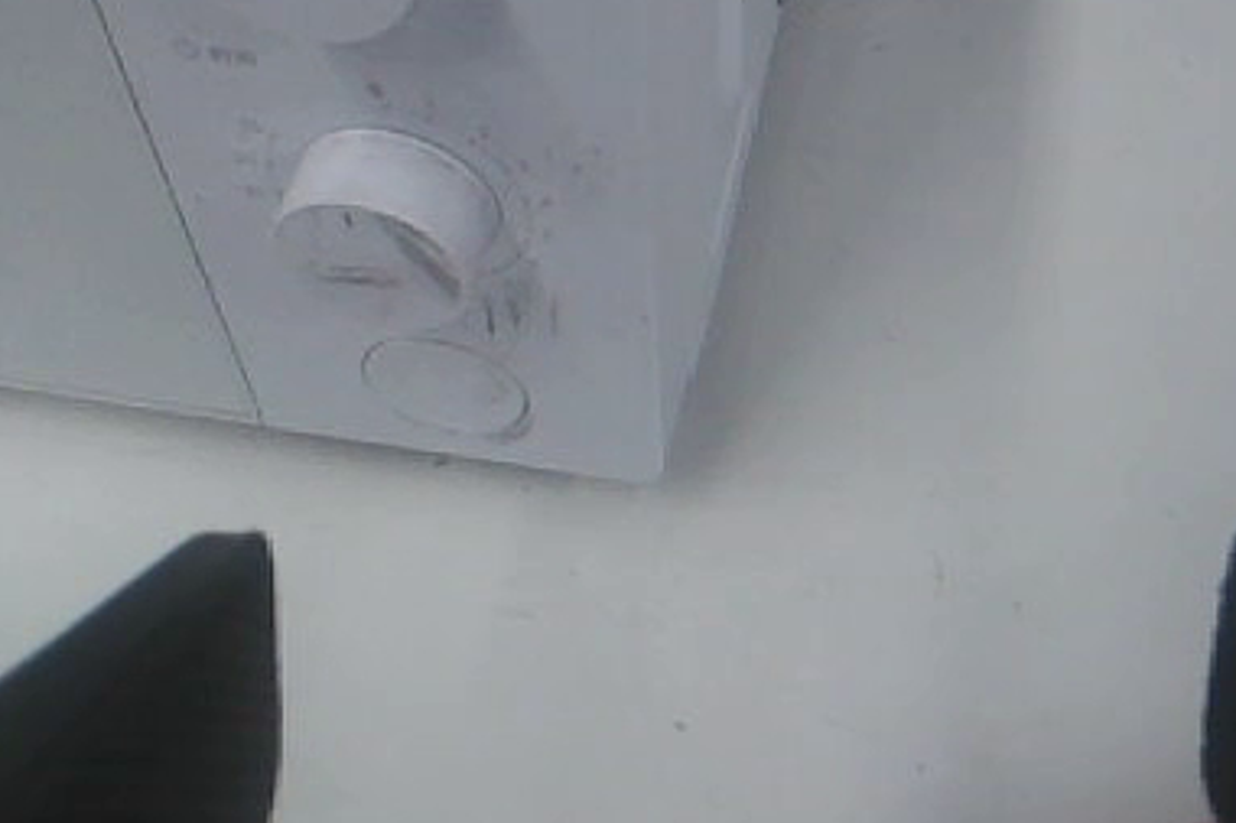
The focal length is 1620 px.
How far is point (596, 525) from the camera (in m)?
0.38
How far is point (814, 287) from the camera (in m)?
0.43
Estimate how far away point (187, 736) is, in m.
0.10
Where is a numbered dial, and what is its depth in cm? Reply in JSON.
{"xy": [385, 216], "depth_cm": 27.6}
